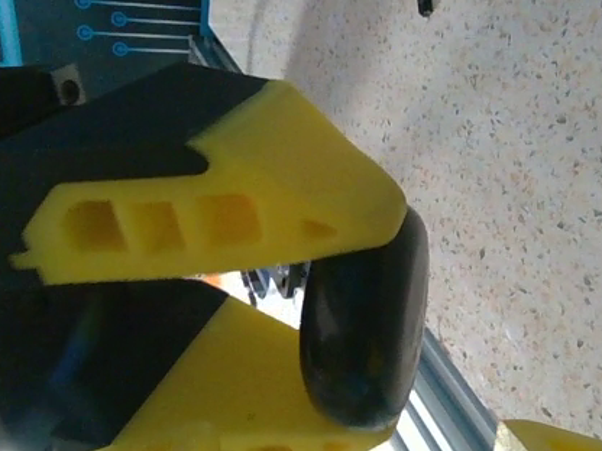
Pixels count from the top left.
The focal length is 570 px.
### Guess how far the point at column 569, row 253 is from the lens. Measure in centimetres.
20.6 cm

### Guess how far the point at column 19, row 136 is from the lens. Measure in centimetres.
9.9 cm

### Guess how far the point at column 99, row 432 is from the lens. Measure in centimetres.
13.1 cm

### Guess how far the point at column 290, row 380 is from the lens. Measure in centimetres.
13.7 cm

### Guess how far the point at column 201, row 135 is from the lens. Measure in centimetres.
9.2 cm

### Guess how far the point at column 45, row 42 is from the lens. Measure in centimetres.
68.6 cm

